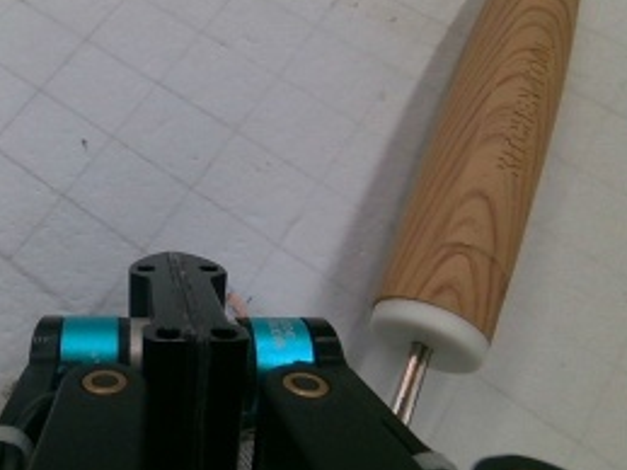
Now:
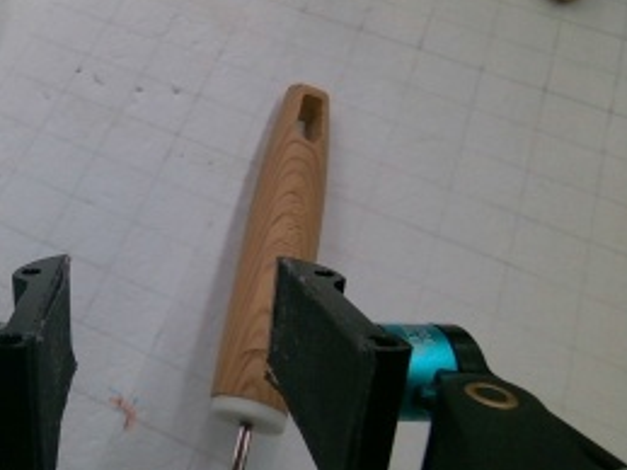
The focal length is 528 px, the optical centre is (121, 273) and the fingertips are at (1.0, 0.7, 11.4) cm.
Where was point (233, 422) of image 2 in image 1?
[402, 342]
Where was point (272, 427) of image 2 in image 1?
[466, 357]
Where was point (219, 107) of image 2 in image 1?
out of view
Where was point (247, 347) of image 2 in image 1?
[447, 238]
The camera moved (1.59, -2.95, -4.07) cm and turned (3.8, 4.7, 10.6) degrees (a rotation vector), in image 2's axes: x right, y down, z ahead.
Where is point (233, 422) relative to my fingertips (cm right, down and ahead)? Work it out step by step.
Same point in image 1: (402, 342)
Lens distortion: small
Without the rotation = (402, 342) rotated by (-3.8, -4.7, -10.6) degrees = (361, 327)
Parallax in x = 361 - 233 = 128 px
Pixels from centre = 361 - 121 = 240 px
Depth = (focal length * move right - pixels from centre * move ahead) / parallax = (528 * 1.59 - 240 * (-4.07)) / 128 = (839.52 - (-976.8)) / 128 = 1816.32 / 128 = 14.2 cm
Right of the camera = (x - centre x) * depth / focal length = (233 - 121) * 14.2 / 528 = 3.0 cm
Down from the camera = (y - centre y) * depth / focal length = (422 - 273) * 14.2 / 528 = 4.0 cm
From the fingertips = (right, down, depth) - fingertips = (3.0, 4.0, 14.2) - (1.0, 0.7, 11.4) = (2.0, 3.3, 2.8) cm
Between the fingers? no
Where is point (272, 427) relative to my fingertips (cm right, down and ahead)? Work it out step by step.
Same point in image 1: (466, 357)
Lens distortion: small
Without the rotation = (466, 357) rotated by (-3.8, -4.7, -10.6) degrees = (422, 329)
Parallax in x = 422 - 272 = 150 px
Pixels from centre = 422 - 121 = 301 px
Depth = (focal length * move right - pixels from centre * move ahead) / parallax = (528 * 1.59 - 301 * (-4.07)) / 150 = (839.52 - (-1225.07)) / 150 = 2064.59 / 150 = 13.8 cm
Right of the camera = (x - centre x) * depth / focal length = (272 - 121) * 13.8 / 528 = 3.9 cm
Down from the camera = (y - centre y) * depth / focal length = (427 - 273) * 13.8 / 528 = 4.0 cm
From the fingertips = (right, down, depth) - fingertips = (3.9, 4.0, 13.8) - (1.0, 0.7, 11.4) = (2.9, 3.3, 2.4) cm
Between the fingers? no
